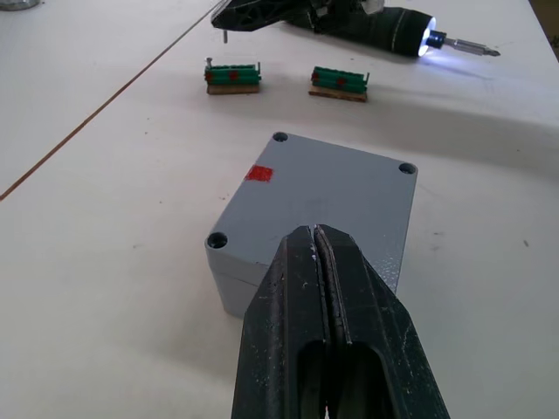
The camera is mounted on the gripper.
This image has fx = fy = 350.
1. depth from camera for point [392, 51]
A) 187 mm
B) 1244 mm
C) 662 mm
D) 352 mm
D
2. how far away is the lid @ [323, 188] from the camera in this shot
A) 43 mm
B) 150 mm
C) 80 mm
B
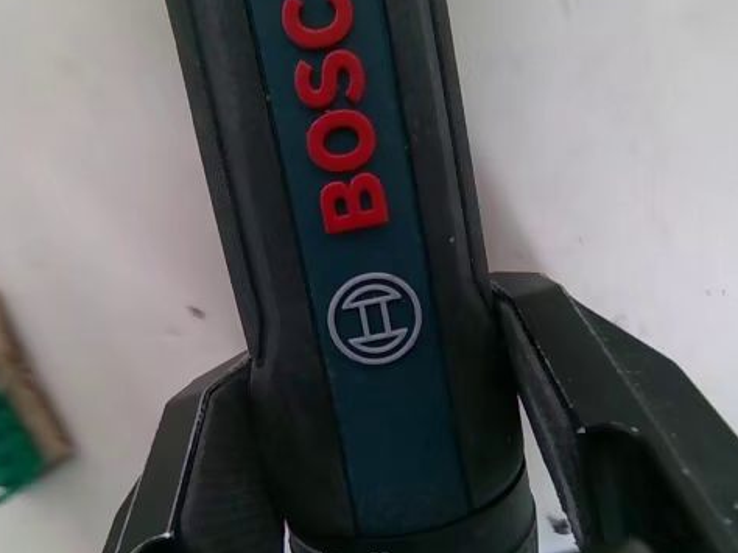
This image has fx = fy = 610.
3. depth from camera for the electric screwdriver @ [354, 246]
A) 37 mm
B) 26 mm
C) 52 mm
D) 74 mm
D
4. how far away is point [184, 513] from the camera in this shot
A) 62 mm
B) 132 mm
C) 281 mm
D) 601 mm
A
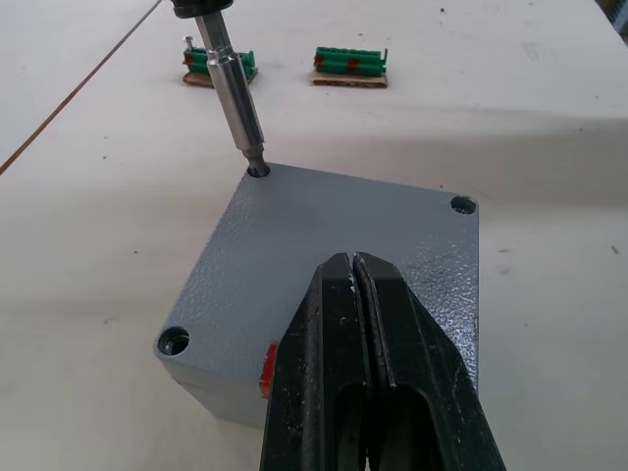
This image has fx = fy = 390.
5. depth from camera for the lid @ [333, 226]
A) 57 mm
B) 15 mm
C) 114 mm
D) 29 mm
C
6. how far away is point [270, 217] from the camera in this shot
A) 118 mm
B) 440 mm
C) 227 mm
A
